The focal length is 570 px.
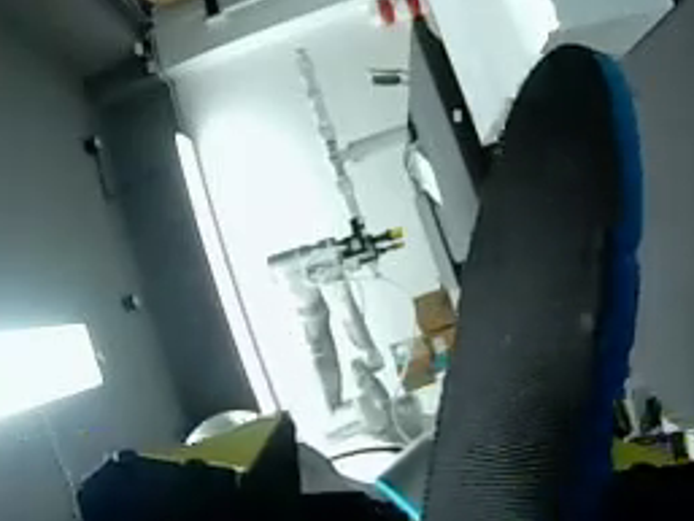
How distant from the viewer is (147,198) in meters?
4.832

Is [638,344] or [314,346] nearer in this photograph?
[638,344]

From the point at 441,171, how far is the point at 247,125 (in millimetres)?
3077

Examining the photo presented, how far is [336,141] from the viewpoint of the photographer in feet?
13.714

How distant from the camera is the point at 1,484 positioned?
2.455 metres

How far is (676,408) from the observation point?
601 mm

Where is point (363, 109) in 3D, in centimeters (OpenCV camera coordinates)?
(12.0, -125.2, 463.2)

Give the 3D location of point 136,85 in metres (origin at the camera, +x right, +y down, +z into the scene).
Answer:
(-1.972, -1.558, 4.833)

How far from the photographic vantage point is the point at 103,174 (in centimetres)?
479.6

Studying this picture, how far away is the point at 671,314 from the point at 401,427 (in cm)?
116.1

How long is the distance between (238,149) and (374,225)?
1355 mm

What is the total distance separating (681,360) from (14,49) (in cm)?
461.2

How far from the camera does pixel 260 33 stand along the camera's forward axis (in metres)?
4.704

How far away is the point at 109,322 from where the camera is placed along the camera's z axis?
4264 mm

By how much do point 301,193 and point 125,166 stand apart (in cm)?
166.4

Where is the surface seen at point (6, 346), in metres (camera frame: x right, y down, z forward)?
(-1.320, 0.350, 1.910)

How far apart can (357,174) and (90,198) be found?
7.496 ft

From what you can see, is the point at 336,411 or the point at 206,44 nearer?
the point at 336,411

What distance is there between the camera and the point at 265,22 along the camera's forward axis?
4.699 metres

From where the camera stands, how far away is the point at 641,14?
13.69 inches

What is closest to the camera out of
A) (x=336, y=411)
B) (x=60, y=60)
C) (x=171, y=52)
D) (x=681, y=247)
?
(x=681, y=247)

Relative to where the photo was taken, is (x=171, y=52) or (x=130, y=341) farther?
(x=171, y=52)

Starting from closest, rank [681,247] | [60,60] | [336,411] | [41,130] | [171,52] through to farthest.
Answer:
[681,247] → [336,411] → [41,130] → [60,60] → [171,52]
